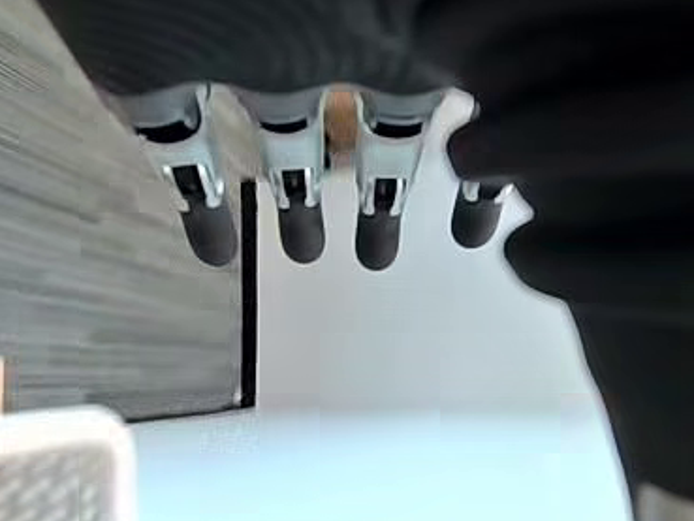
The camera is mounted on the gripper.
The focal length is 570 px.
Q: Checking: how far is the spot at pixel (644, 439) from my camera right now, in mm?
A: Its depth is about 76 millimetres.
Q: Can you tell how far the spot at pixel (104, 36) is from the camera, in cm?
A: It's roughly 8.7 centimetres from the lens.
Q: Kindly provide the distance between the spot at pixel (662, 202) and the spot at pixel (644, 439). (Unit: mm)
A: Around 34 millimetres.
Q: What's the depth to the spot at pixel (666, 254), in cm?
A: That's 6.4 centimetres.
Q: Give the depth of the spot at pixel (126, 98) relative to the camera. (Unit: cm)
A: That's 10.2 centimetres.
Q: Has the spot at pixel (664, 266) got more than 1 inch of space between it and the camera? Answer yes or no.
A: Yes
